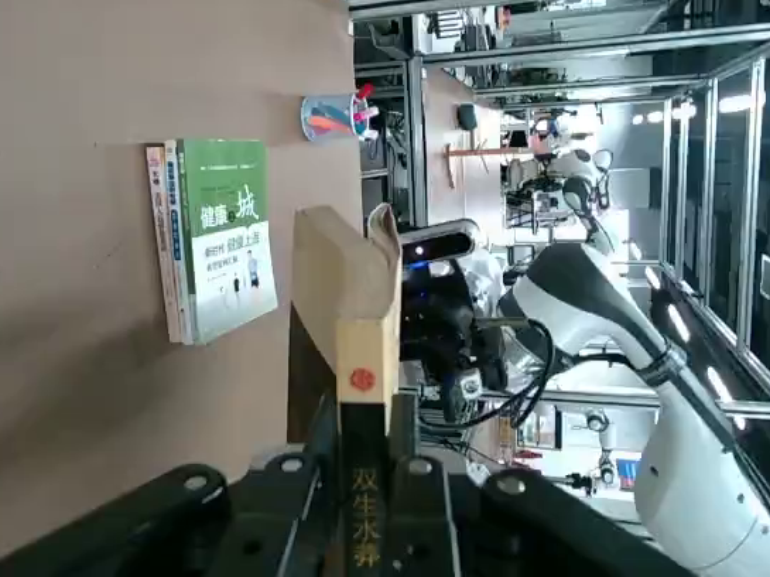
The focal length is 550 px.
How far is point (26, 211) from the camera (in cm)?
47.3
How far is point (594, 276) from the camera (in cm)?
53.9
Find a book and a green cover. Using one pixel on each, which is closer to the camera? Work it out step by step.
Book: at (154, 153), depth ≈ 61.2 cm
Green cover: at (223, 173), depth ≈ 67.7 cm
Compare the depths: 61.2 < 67.7
Closer to the camera: book
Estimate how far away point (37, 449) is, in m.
0.48
